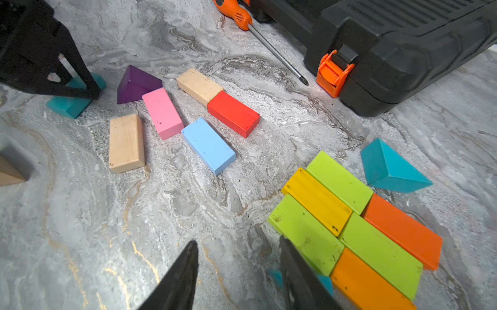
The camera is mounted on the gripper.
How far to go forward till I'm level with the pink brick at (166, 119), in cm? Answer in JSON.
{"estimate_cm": 12.8}
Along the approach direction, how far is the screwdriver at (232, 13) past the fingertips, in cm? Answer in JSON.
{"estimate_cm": 31.1}
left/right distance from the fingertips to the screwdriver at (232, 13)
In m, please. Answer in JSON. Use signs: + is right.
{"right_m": -0.018}
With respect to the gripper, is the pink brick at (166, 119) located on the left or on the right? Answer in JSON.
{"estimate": "left"}
